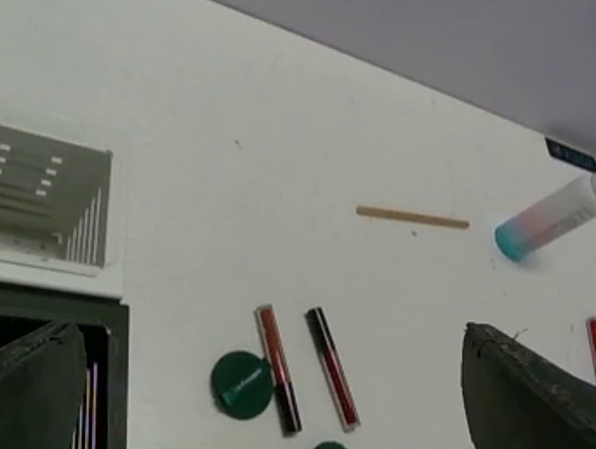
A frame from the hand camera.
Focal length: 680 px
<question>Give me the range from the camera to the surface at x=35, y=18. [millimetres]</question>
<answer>572</answer>
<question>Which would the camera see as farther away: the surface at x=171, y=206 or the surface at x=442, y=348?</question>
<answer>surface at x=442, y=348</answer>
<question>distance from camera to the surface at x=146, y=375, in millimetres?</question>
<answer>480</answer>
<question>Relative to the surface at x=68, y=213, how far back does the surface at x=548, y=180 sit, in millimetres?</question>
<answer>449</answer>
